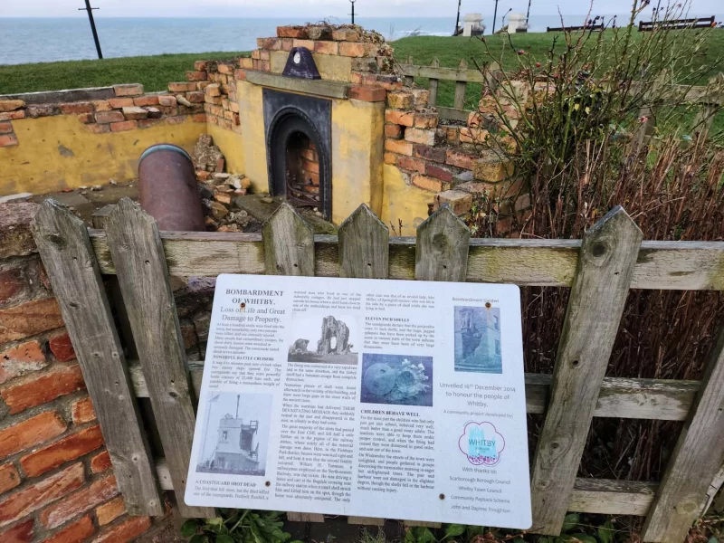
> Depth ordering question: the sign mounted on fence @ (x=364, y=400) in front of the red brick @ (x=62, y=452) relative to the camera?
yes
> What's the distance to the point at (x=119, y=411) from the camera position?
It's 127.6 cm away.
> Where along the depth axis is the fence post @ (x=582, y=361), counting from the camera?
114.7 cm or so.
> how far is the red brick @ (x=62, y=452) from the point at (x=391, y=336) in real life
83.2 cm or so.
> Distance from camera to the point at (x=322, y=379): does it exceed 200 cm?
no
